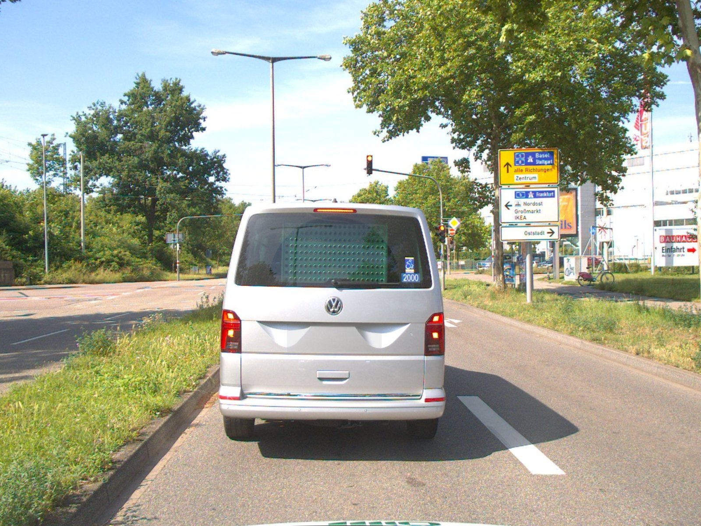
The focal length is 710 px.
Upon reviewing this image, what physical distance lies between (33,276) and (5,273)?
6.09 feet

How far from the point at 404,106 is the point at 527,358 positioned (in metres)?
14.3

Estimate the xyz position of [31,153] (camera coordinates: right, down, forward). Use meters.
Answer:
(-27.45, -8.96, 60.66)

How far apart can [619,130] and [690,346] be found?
1357cm

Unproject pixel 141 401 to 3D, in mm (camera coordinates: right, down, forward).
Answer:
(-1876, 1185, 6347)

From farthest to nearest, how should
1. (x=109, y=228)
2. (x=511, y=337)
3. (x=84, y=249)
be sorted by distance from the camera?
(x=109, y=228), (x=84, y=249), (x=511, y=337)

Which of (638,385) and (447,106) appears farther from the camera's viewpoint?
(447,106)

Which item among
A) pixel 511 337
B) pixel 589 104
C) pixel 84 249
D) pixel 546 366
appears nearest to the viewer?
pixel 546 366

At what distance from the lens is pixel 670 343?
37.9 ft

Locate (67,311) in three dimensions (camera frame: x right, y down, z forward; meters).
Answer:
(-10.12, 1.65, 25.27)

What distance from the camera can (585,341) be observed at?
13.0 metres

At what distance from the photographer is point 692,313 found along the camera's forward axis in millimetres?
15349

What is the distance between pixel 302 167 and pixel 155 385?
6147 centimetres

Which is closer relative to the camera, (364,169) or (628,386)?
(628,386)

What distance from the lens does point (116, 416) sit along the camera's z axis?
5.58 metres

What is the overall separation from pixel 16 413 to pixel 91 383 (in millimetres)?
1048

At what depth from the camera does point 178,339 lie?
36.5 feet

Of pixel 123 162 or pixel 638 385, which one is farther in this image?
pixel 123 162

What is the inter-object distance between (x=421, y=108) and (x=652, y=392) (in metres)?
18.2

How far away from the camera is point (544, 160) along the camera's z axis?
921 inches

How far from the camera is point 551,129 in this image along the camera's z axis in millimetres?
25188

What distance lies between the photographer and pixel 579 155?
2564cm

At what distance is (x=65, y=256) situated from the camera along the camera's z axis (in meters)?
53.9
